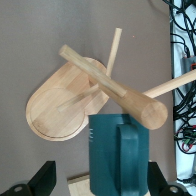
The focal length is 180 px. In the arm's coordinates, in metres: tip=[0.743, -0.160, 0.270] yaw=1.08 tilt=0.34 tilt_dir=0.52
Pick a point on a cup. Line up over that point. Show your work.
Cup: at (117, 162)
Spot straight below the gripper: (92, 150)
Error right in the picture ≈ 0.022 m
Error up in the picture ≈ -0.002 m
Picture right, in the arm's axes = (cos(yaw), sin(yaw)) = (cos(1.08), sin(1.08)) = (0.471, 0.882)
Picture up, in the arm's axes = (-sin(yaw), cos(yaw)) = (-0.882, 0.471)
Move = error right × picture right + error up × picture up = 0.022 × (0.471, 0.882) + (-0.002) × (-0.882, 0.471) = (0.012, 0.018) m
Goal = tip + move = (0.743, -0.160) + (0.012, 0.018) = (0.755, -0.142) m
Distance to move = √(0.012² + 0.018²) = 0.022 m
Lined up to begin with (within 0.02 m)? 0.022 ≥ 0.02, so no
